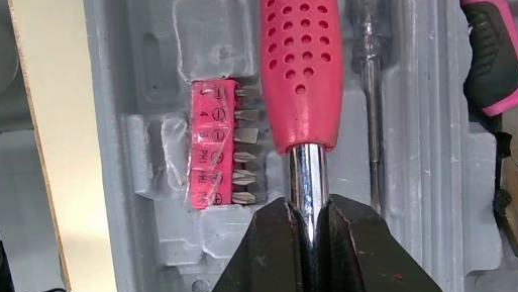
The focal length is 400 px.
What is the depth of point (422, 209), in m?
0.145
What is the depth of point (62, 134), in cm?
16.8
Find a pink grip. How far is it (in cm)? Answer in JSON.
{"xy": [300, 22], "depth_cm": 10.1}
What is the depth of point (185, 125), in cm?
14.8
